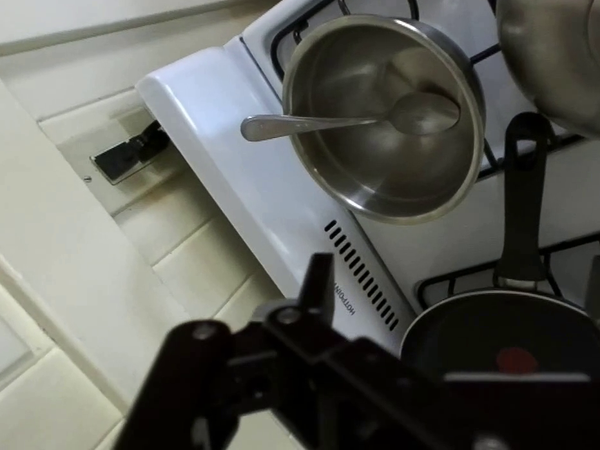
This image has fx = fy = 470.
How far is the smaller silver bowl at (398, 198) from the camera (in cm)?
37.7
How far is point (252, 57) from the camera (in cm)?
50.3
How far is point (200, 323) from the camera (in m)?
0.108
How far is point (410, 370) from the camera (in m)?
0.089
